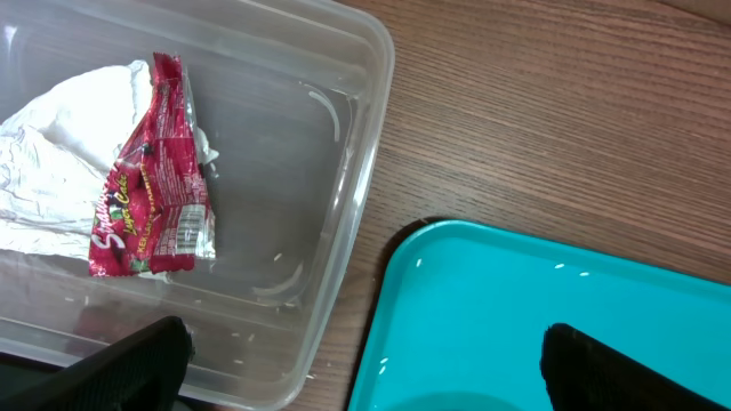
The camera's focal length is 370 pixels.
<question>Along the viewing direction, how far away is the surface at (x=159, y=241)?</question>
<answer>9.1 inches</answer>
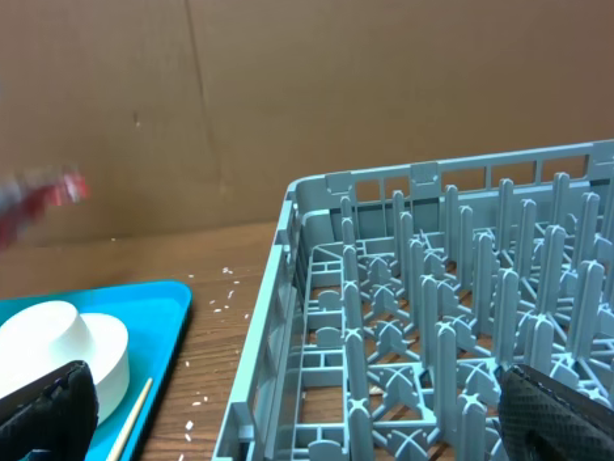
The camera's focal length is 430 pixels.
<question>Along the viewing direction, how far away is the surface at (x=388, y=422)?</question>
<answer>10.6 inches</answer>
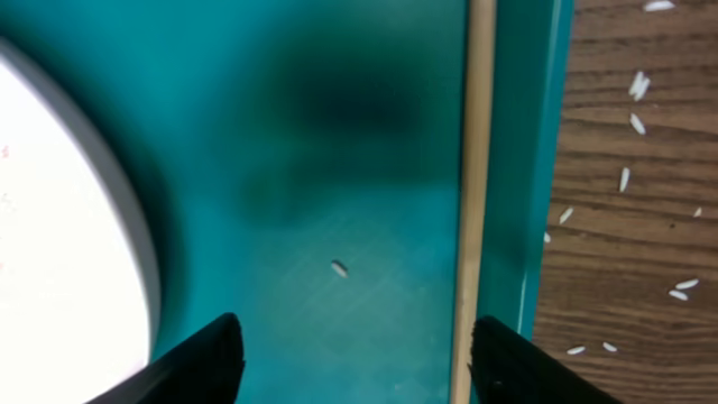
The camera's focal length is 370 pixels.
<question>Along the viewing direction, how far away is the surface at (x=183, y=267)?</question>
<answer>5.2 inches</answer>
